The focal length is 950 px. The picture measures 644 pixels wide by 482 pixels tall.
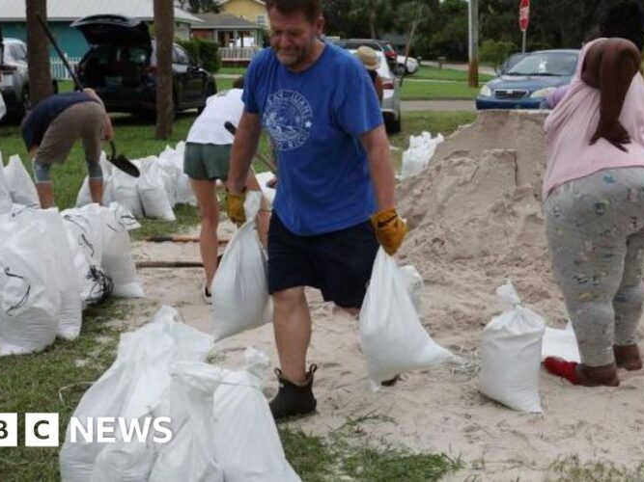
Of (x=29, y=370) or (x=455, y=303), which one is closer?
(x=29, y=370)

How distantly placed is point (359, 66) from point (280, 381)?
1.25 meters

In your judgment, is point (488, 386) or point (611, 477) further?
point (488, 386)

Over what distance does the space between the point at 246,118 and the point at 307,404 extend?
3.77 ft

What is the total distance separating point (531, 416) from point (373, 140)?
1265mm

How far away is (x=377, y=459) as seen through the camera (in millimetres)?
3310

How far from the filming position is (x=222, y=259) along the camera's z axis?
383cm

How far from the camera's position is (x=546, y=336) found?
4.54m

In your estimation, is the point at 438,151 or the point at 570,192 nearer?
the point at 570,192

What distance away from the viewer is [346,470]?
3.23m

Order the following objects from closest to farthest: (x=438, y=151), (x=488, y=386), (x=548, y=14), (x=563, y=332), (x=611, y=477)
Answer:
1. (x=611, y=477)
2. (x=488, y=386)
3. (x=563, y=332)
4. (x=438, y=151)
5. (x=548, y=14)

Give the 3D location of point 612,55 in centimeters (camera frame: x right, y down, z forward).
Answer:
(106, -68, 341)

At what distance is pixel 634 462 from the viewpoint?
3259 millimetres

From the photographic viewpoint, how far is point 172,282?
19.7ft

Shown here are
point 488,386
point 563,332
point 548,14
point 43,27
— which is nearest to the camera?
point 488,386

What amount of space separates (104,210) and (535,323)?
282 centimetres

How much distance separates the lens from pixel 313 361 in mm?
4433

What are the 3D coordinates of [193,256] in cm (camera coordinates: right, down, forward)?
(-91, 11, 677)

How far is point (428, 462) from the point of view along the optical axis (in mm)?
3267

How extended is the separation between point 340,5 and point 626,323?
6624 cm

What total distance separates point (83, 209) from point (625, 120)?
3.21 metres

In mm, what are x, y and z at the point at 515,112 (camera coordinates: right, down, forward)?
(1337, -893, 6512)

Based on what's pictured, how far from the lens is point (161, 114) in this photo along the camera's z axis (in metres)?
14.1
